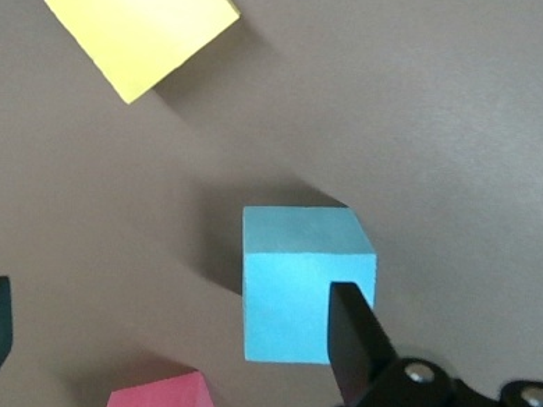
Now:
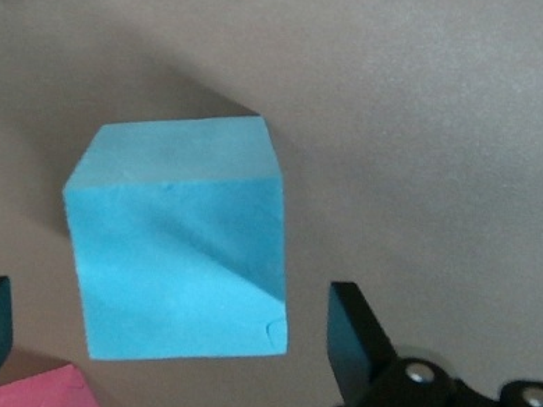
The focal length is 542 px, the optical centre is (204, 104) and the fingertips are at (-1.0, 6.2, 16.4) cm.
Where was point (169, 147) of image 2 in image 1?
[297, 227]
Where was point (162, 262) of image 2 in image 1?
[297, 301]
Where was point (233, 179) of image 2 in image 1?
[345, 253]
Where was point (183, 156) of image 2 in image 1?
[310, 235]
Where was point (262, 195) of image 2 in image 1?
[362, 264]
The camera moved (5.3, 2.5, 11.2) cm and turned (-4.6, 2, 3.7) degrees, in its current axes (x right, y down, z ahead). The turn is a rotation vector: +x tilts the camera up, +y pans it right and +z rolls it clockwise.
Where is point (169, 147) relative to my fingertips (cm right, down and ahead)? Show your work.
In image 1: (297, 227)
Lens distortion: small
Without the rotation = (297, 227) rotated by (4.6, -2, -3.7) degrees = (283, 176)
Shift in x = 283 - 169 = 114 px
Pixels from centre = 283 - 204 = 79 px
Depth = (focal length × move right - pixels from centre × move ahead) / shift = (542 × 5.3 - 79 × 11.2) / 114 = (2872.6 - 884.8) / 114 = 1987.8 / 114 = 17.4 cm
Right of the camera = (x - centre x) × depth / focal length = (169 - 204) × 17.4 / 542 = -1.1 cm
Down from the camera = (y - centre y) × depth / focal length = (147 - 104) × 17.4 / 542 = 1.4 cm
Offset = (right, down, depth) - fingertips = (-1.1, 1.4, 17.4) - (-1.0, 6.2, 16.4) = (-0.1, -4.8, 1.0) cm
Between the fingers? no
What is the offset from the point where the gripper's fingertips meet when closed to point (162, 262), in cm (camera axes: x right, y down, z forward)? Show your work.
In image 1: (297, 301)
Lens distortion: small
Without the rotation = (297, 301) rotated by (4.6, -2, -3.7) degrees = (286, 247)
Shift in x = 286 - 162 = 124 px
Pixels from centre = 286 - 204 = 82 px
Depth = (focal length × move right - pixels from centre × move ahead) / shift = (542 × 5.3 - 82 × 11.2) / 124 = (2872.6 - 918.4) / 124 = 1954.2 / 124 = 15.8 cm
Right of the camera = (x - centre x) × depth / focal length = (162 - 204) × 15.8 / 542 = -1.2 cm
Down from the camera = (y - centre y) × depth / focal length = (262 - 104) × 15.8 / 542 = 4.6 cm
Offset = (right, down, depth) - fingertips = (-1.2, 4.6, 15.8) - (-1.0, 6.2, 16.4) = (-0.2, -1.6, -0.6) cm
Between the fingers? maybe
